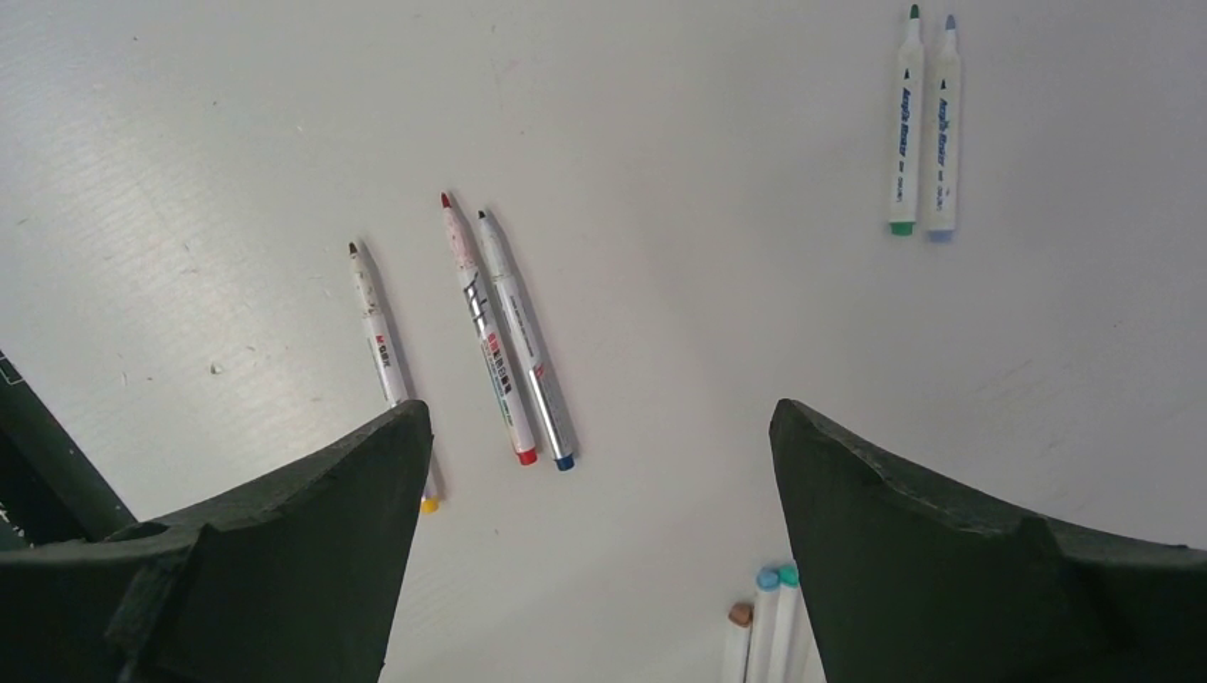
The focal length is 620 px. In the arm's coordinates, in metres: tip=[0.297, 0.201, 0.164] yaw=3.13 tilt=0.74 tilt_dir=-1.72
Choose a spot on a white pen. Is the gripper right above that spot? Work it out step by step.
White pen: at (521, 333)
Where the gripper would land: (563, 324)
Gap right in the picture ≈ -0.020 m
Gap up in the picture ≈ -0.002 m
Picture right, in the arm's axes = (cos(yaw), sin(yaw)) = (cos(3.13), sin(3.13)) = (-1.000, 0.012)
Picture up, in the arm's axes = (-sin(yaw), cos(yaw)) = (-0.012, -1.000)
Move = gap right × picture right + gap up × picture up = -0.020 × (-1.000, 0.012) + (-0.002) × (-0.012, -1.000) = (0.020, 0.002) m
Target = tip + move = (0.297, 0.201) + (0.020, 0.002) = (0.317, 0.203) m
Length of the move = √(0.020² + 0.002²) = 0.02010 m
Lined up (within 0.02 m)? 0.02010 ≥ 0.02, so no
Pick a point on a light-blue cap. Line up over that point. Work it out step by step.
Light-blue cap: at (769, 576)
Where the gripper would land: (563, 324)
Gap right in the picture ≈ 0.113 m
Gap up in the picture ≈ -0.143 m
Picture right, in the arm's axes = (cos(yaw), sin(yaw)) = (cos(3.13), sin(3.13)) = (-1.000, 0.012)
Picture up, in the arm's axes = (-sin(yaw), cos(yaw)) = (-0.012, -1.000)
Move = gap right × picture right + gap up × picture up = 0.113 × (-1.000, 0.012) + (-0.143) × (-0.012, -1.000) = (-0.111, 0.144) m
Target = tip + move = (0.297, 0.201) + (-0.111, 0.144) = (0.186, 0.345) m
Length of the move = √((-0.111)² + 0.144²) = 0.182 m
Already lined up (within 0.02 m)? 0.182 ≥ 0.02, so no
